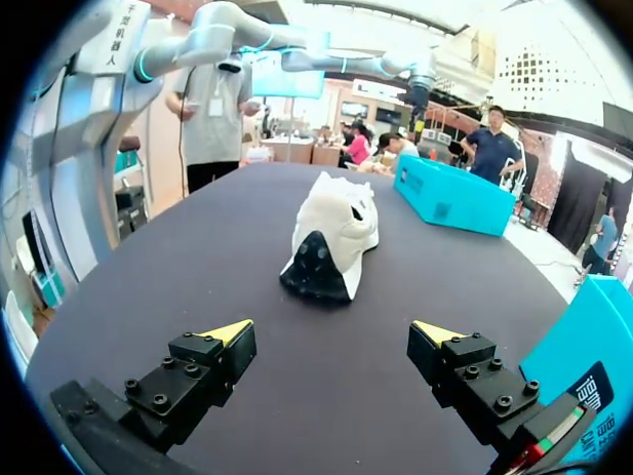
Quick check: how far is the spot at pixel (238, 116) from the shoe @ (328, 234)? (Unit: m) Roughly is fine. Tell me briefly. -> Roughly 1.20 m.
How far does the shoe @ (328, 234) lie from the point of view of this shot? (Unit: m) Roughly is fine. Tell me briefly. -> Approximately 0.21 m.
Camera distance of the spot at pixel (302, 345)? (Unit: m) Roughly is fine. Tell me briefly. -> About 0.19 m from the camera.
